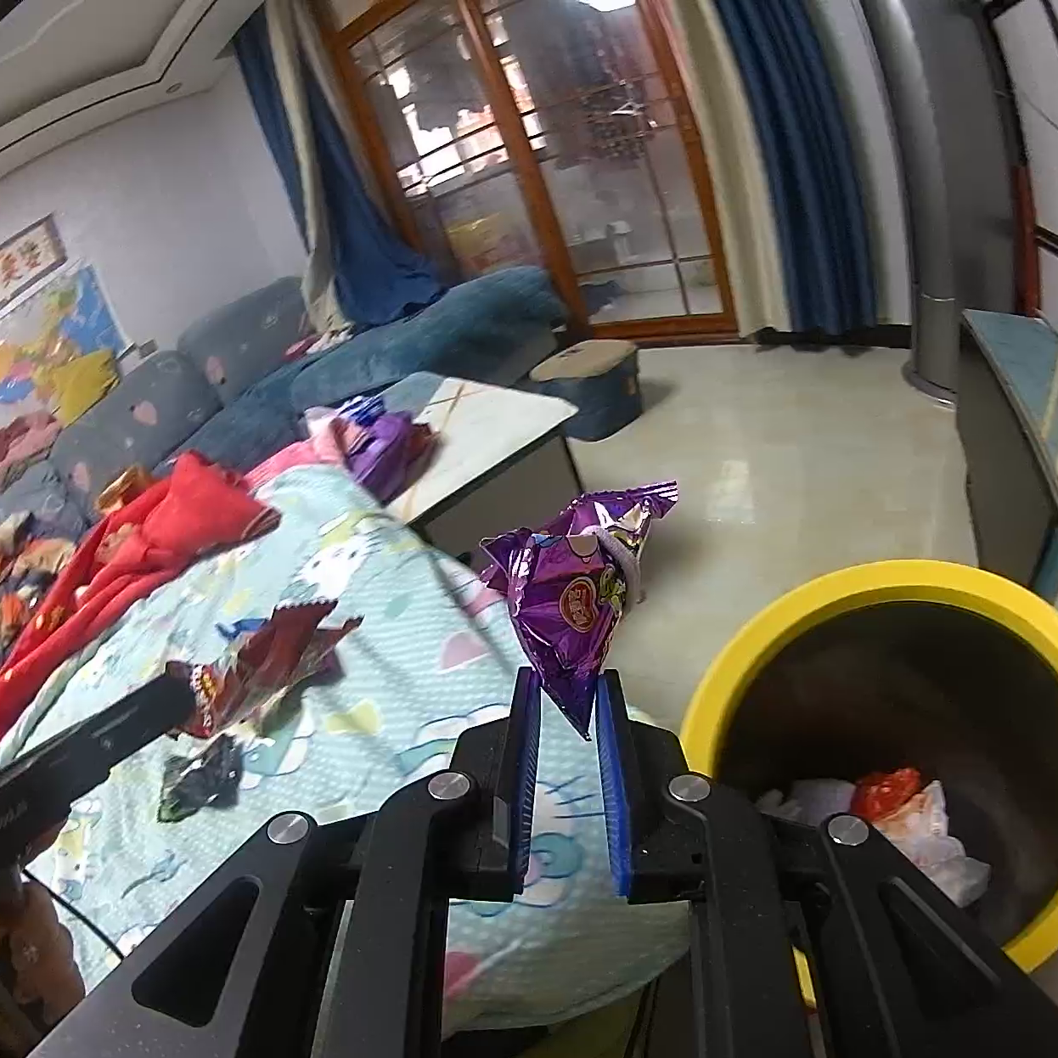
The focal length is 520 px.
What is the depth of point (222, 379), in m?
2.20
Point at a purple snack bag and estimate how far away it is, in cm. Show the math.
Position in the image: (569, 580)
Opposite edges: (491, 558), (626, 608)
Span in the image = √((626 − 491)² + (608 − 558)²) = 144 px
Real span ≈ 3.3 cm
Distance from the camera = focal length × real span ÷ span in the image = 520 × 3.3 ÷ 144 = 11.9 cm
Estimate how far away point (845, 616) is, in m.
0.30
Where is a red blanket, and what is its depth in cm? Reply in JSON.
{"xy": [196, 511], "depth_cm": 48.5}
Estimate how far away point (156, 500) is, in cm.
56.4
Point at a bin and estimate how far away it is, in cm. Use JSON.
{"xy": [946, 672], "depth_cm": 28.9}
